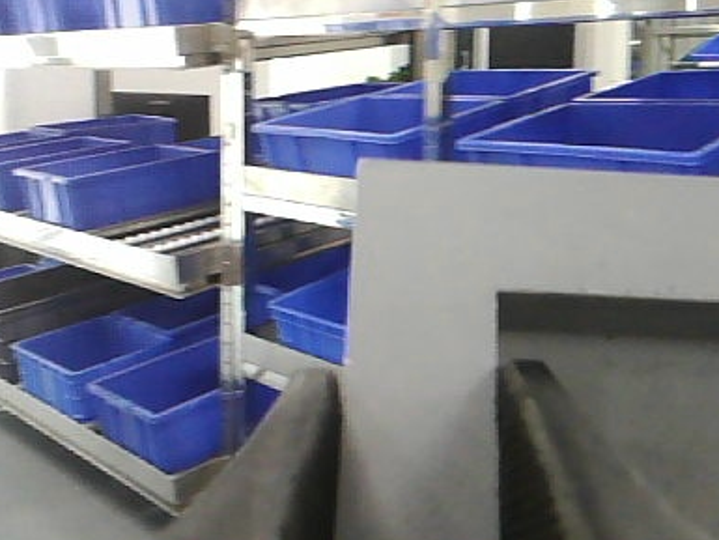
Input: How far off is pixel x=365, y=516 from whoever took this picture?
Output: 115 mm
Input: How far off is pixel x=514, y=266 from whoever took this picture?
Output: 131 mm
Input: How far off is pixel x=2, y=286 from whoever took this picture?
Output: 3303 mm
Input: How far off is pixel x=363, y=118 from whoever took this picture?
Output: 2286 mm
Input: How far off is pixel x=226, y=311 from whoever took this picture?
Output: 2344 mm
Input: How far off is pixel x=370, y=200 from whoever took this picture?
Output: 135 mm
